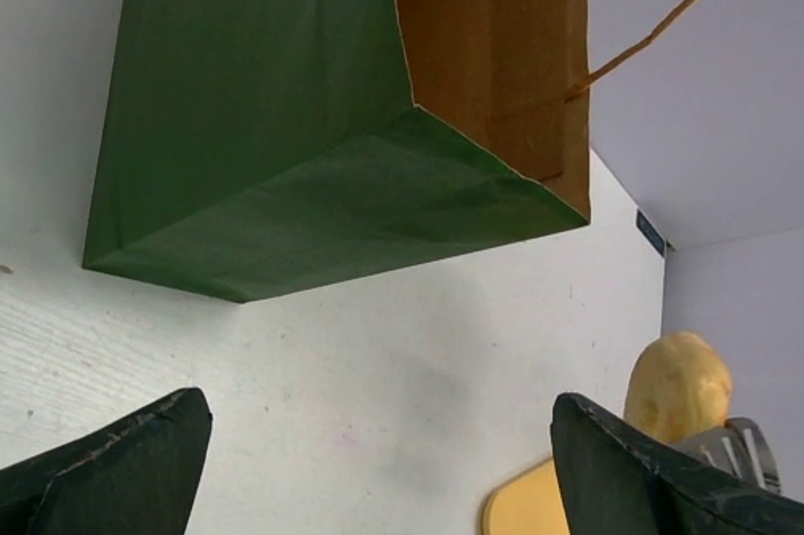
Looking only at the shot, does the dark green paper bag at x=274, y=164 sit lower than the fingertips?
No.

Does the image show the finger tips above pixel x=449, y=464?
Yes.

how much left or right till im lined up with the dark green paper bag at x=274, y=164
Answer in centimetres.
Just about 4.2 centimetres left.

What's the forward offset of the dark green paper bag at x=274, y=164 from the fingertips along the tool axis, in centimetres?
Estimated 11.6 centimetres.

